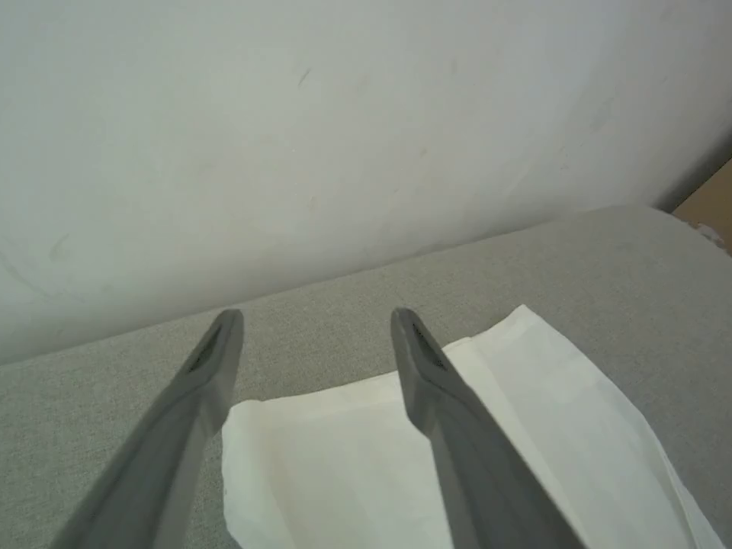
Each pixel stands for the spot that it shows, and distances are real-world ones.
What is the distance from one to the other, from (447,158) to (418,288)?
15.0cm

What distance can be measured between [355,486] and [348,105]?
0.27m

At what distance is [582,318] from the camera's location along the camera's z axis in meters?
0.37

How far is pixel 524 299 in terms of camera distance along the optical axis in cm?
36.5

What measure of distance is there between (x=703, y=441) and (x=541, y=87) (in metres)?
0.33

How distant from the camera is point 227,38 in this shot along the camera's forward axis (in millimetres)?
216

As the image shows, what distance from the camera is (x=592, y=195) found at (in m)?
0.62

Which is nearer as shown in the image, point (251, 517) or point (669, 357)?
point (251, 517)

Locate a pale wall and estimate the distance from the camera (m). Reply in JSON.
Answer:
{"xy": [226, 153], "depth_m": 0.280}

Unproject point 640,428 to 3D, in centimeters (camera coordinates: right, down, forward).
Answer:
(20.8, 11.8, 30.0)

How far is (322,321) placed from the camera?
12.02 inches

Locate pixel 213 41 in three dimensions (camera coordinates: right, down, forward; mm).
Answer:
(-93, -142, 214)

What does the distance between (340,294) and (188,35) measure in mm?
216

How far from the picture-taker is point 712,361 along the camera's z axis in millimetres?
377

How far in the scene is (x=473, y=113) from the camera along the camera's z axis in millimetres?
362

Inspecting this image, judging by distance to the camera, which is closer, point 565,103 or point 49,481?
point 49,481

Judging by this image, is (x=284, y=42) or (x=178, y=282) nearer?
(x=284, y=42)

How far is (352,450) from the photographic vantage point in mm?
237
